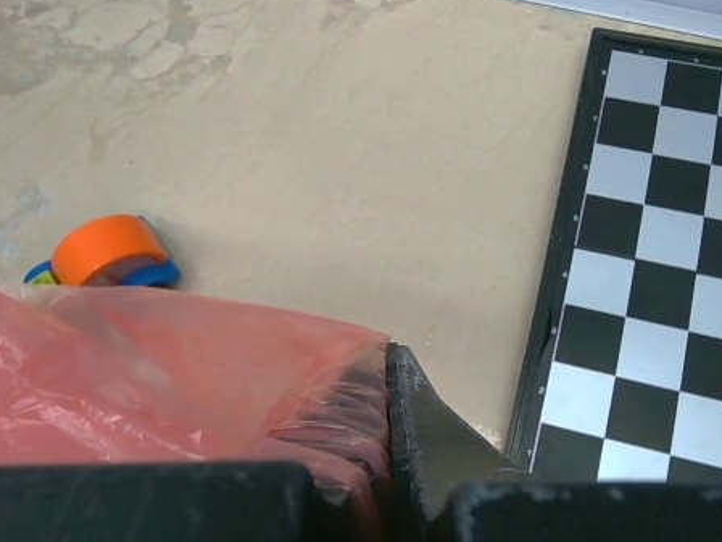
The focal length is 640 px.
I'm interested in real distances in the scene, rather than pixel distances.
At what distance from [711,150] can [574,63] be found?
11.3 cm

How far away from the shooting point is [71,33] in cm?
51.0

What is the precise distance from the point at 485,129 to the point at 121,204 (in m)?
0.260

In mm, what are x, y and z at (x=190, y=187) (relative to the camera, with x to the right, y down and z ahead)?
(-119, -58, 452)

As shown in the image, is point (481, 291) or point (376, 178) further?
point (376, 178)

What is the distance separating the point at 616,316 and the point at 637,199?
0.077 metres

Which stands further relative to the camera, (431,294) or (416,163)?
(416,163)

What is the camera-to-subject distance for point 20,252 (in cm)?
45.4

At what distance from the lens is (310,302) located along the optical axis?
16.28 inches

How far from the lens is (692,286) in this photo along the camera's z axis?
36.1cm

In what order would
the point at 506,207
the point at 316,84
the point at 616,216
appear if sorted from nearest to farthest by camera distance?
the point at 616,216 → the point at 506,207 → the point at 316,84

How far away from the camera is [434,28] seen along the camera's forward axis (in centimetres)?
46.6

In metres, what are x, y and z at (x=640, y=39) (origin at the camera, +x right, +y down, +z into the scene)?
(0.188, -0.155, 0.416)

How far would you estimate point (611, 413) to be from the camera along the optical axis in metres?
0.347

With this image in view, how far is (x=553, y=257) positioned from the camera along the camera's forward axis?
38.1 centimetres

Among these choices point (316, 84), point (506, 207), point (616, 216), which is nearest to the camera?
point (616, 216)

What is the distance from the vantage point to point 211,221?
441 millimetres

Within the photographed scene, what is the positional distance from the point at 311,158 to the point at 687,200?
0.807 ft

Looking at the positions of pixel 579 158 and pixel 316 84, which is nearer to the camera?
pixel 579 158

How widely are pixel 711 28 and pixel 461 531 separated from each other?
0.506 metres

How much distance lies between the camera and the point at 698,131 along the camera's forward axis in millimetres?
390

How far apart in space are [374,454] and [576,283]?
0.314m

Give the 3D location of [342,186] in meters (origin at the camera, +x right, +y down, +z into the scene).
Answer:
(-0.012, -0.058, 0.436)
